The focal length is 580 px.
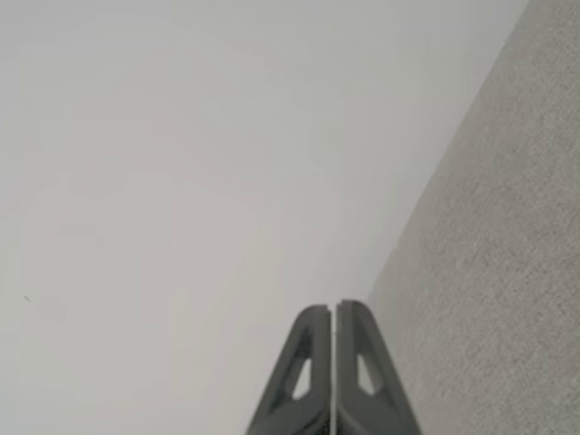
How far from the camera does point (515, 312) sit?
0.825ft

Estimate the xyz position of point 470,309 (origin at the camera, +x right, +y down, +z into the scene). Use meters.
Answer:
(0.092, 0.047, 0.294)

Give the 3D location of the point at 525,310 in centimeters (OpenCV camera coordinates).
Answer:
(10.1, 4.0, 24.7)

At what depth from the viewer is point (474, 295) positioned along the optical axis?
0.293 metres

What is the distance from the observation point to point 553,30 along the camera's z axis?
301 millimetres

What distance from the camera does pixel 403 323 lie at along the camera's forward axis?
379 mm

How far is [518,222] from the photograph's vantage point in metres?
0.274

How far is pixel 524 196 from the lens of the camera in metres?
0.274

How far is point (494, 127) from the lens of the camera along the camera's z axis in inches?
13.12

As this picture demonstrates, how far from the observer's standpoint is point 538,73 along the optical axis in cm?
30.1

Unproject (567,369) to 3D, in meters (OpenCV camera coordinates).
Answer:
(0.103, 0.056, 0.210)

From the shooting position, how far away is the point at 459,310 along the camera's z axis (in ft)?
0.995
